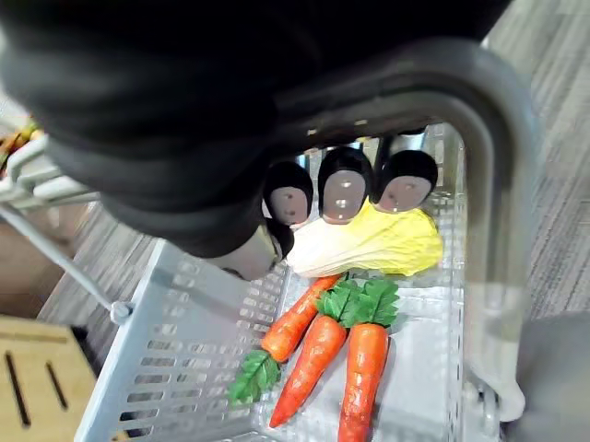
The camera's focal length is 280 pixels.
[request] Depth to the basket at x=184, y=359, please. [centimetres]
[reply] About 26.1 centimetres
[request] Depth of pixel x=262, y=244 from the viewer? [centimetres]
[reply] About 9.4 centimetres
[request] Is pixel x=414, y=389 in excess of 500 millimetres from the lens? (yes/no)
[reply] No
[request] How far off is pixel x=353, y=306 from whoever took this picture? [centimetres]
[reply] About 30.8 centimetres
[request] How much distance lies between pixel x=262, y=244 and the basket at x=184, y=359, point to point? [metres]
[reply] About 0.221 metres
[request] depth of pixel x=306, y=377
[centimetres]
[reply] About 30.8 centimetres
